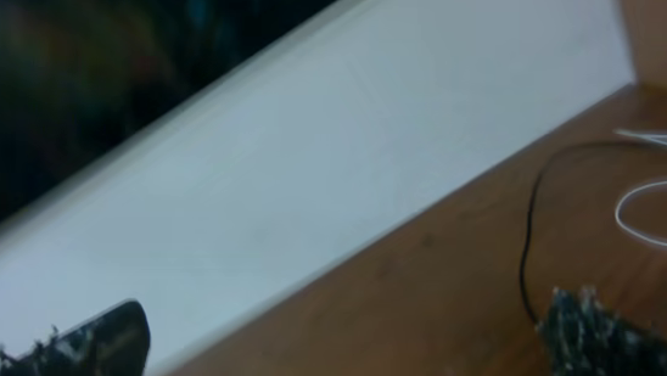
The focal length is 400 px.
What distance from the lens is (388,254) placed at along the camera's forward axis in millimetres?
690

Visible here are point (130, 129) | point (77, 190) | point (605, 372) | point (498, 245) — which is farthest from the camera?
point (130, 129)

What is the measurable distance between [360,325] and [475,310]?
174mm

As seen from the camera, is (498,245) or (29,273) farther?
(29,273)

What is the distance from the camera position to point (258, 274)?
0.719m

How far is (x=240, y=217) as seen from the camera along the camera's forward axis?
2.196 feet

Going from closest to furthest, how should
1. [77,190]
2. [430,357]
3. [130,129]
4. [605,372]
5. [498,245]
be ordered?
[605,372], [430,357], [498,245], [77,190], [130,129]

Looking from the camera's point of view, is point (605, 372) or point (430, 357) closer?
point (605, 372)

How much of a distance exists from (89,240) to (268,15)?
46.5cm

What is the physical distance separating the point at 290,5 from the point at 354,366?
554 mm

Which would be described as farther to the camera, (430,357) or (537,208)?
(537,208)

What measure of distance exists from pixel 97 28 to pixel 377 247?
58.0 cm

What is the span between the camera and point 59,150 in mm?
661

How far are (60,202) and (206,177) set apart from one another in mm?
228

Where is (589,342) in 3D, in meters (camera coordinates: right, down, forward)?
(0.052, 0.031, 0.078)

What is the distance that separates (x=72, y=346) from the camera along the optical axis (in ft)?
0.232

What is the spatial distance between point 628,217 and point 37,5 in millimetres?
875

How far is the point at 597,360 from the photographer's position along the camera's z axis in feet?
0.247

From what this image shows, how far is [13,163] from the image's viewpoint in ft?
2.166

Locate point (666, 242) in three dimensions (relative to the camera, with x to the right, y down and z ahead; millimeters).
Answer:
(382, 63, 445)

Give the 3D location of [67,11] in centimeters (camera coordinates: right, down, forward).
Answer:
(-39.9, -26.5, 59.5)

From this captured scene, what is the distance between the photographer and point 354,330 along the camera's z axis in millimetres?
597

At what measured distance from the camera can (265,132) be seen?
2.037ft
